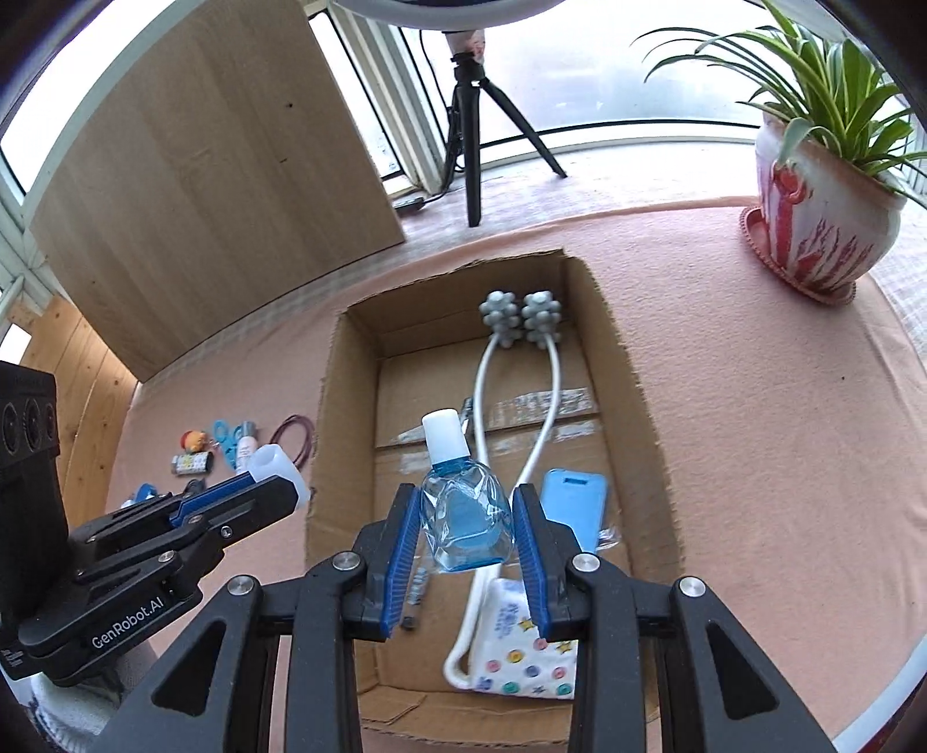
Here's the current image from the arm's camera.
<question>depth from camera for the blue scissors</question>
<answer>~27.3 cm</answer>
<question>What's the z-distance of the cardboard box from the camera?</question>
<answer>~27.9 cm</answer>
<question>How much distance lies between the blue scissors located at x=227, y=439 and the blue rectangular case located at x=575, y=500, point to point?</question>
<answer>~29.2 cm</answer>
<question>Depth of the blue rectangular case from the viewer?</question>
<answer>~18.6 cm</answer>
